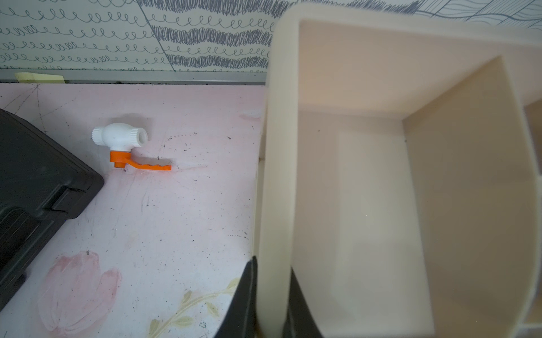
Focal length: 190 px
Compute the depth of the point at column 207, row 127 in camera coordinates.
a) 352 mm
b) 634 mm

a) 352 mm

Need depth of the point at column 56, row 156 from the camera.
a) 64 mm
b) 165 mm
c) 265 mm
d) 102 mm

c) 265 mm

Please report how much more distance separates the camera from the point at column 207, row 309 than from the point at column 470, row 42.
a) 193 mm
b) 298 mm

a) 193 mm

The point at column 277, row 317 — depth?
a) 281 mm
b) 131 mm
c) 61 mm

c) 61 mm

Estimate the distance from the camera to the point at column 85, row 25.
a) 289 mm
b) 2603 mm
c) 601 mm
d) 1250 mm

a) 289 mm

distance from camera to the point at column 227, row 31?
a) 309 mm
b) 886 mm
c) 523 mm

a) 309 mm

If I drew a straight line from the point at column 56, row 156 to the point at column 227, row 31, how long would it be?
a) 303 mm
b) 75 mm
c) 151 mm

a) 303 mm

